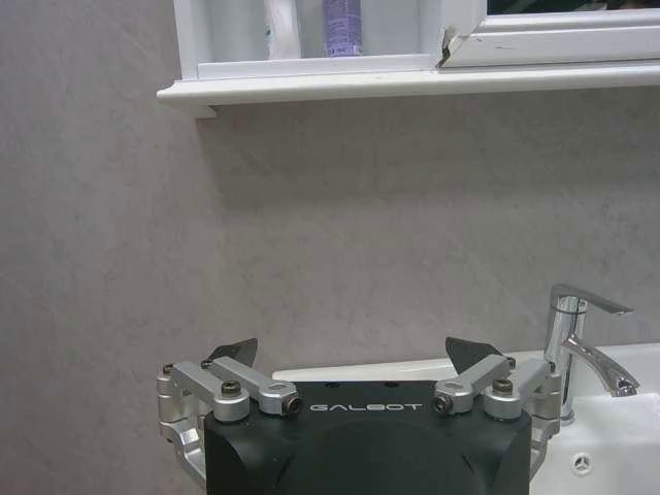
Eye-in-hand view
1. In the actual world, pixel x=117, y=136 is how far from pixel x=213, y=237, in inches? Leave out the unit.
7
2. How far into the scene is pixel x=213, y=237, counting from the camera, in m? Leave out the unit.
0.49
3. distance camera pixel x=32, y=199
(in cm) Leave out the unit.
48
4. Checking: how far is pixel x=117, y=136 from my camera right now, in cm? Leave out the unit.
47
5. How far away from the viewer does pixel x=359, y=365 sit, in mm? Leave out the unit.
536
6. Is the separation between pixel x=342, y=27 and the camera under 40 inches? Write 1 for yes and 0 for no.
1
